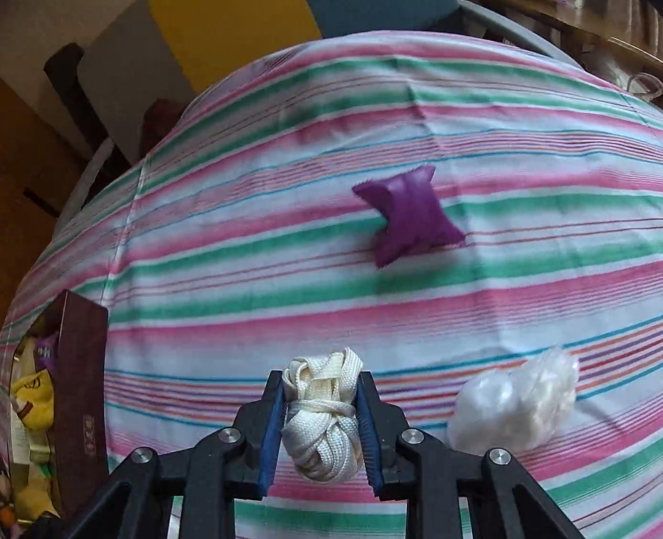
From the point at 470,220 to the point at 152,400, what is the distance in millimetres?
255

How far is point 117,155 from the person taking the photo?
781 mm

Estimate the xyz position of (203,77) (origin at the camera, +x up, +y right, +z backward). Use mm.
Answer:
(548, -341, -633)

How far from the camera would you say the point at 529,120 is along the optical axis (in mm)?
199

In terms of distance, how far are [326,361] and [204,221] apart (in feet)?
0.625

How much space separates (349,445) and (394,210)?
0.381 feet

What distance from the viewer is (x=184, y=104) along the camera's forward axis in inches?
26.37

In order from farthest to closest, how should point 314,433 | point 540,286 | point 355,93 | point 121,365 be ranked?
1. point 355,93
2. point 121,365
3. point 540,286
4. point 314,433

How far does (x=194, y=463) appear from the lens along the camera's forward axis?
2.26 inches

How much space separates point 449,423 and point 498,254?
10.1 centimetres

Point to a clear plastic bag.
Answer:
[513,408]

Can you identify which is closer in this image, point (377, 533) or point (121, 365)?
point (377, 533)

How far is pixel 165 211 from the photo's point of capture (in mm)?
275

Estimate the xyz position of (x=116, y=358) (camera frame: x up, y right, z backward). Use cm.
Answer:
(-7.4, -18.9, -19.9)

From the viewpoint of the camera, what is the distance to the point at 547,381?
0.092 metres

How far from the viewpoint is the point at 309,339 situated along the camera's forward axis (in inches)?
6.55

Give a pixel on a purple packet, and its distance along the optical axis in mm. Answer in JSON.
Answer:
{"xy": [410, 216], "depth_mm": 153}

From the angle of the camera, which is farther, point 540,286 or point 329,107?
point 329,107

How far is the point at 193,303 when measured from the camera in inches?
8.01

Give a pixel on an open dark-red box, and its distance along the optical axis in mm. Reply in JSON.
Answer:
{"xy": [80, 389], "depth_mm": 165}
